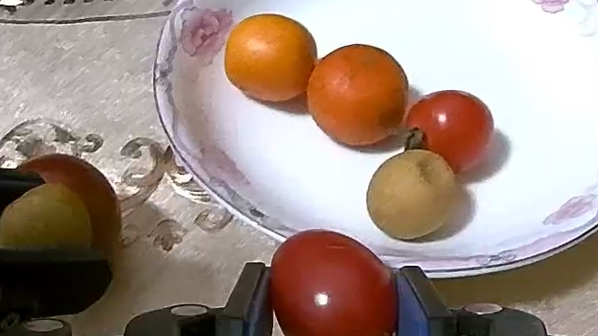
Operator: If you stood where the camera is, facing the same way, which way, left or right, would you turn your head to look straight at the white floral bowl located at 473,7?
Robot: right
Operator: To touch the tan round fruit located at 413,194, would the camera have to travel farther than the small red tomato located at 333,295 is from it?
Robot: yes
Operator: If someone wrongly assumed the small red tomato located at 333,295 and the tan round fruit located at 413,194 were equally far from the camera, would they overestimate or underestimate how big the tan round fruit located at 413,194 is compared with the small red tomato located at 333,295?
Robot: underestimate
